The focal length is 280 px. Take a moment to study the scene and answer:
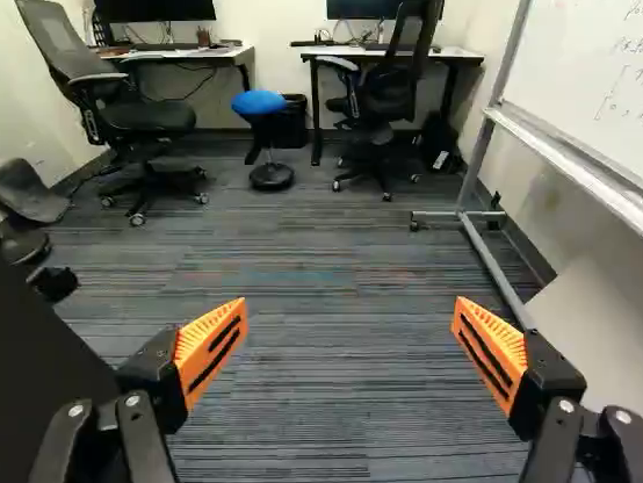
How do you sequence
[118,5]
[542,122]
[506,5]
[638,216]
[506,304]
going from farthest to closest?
[118,5] → [506,5] → [506,304] → [542,122] → [638,216]

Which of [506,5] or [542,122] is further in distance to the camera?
[506,5]

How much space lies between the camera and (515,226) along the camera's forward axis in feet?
4.686

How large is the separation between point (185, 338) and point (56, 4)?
2.253 meters

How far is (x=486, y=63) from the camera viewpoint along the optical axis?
174.6 cm

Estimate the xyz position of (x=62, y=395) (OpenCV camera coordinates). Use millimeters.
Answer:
(-498, 296, 556)

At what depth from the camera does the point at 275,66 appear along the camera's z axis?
2344mm

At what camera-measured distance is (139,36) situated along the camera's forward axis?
226.8 centimetres

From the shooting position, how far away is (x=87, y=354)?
660 millimetres

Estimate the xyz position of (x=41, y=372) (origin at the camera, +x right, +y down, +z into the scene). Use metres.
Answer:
(-0.501, 0.234, 0.518)

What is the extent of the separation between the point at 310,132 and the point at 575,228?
89.29 inches

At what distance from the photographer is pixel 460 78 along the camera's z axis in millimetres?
2145

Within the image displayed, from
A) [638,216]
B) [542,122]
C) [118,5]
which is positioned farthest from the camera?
[118,5]

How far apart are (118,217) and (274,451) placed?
1663mm

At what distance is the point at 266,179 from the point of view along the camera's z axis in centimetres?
199.0

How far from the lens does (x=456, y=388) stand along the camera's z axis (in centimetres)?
92.9

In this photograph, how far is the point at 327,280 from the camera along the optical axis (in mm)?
1342

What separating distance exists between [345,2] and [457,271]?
1917mm

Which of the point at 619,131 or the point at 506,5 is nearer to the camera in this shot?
the point at 619,131

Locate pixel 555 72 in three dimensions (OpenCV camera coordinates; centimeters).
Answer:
(74.7, -54.2, 81.5)

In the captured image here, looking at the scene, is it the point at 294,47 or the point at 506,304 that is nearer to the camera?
the point at 506,304

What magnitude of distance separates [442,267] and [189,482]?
49.85 inches

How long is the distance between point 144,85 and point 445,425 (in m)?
3.222
